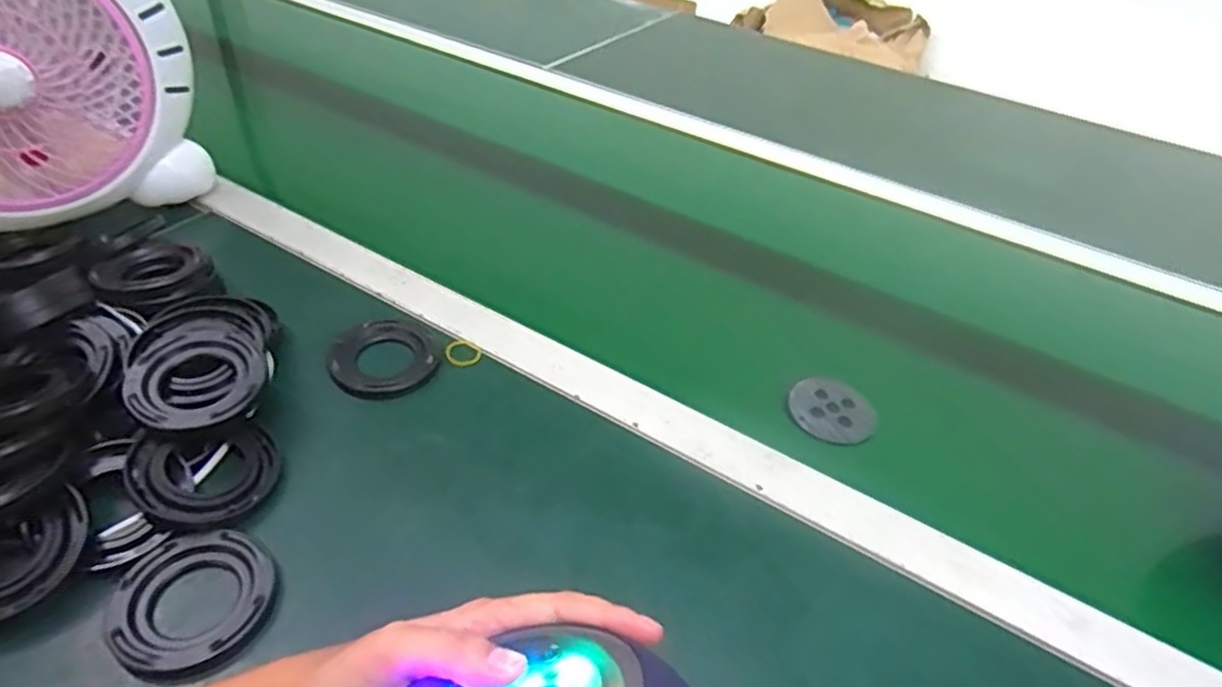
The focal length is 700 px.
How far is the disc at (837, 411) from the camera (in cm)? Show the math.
Edge pixels: (789, 389), (875, 431)
Real size ≈ 6.9 cm
Size in pixels = √((875 − 789)² + (431 − 389)²) = 96 px
Depth = focal length × real size / size in pixels = 700 × 6.9 / 96 = 50.3 cm
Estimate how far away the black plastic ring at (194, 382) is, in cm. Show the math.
Edge pixels: (123, 375), (269, 375)
Real size ≈ 8.8 cm
Size in pixels = 269 − 123 = 146 px
Depth = focal length × real size / size in pixels = 700 × 8.8 / 146 = 42.2 cm
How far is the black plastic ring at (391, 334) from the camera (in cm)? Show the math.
Edge pixels: (325, 359), (439, 359)
Real size ≈ 8.0 cm
Size in pixels = 439 − 325 = 114 px
Depth = focal length × real size / size in pixels = 700 × 8.0 / 114 = 49.1 cm
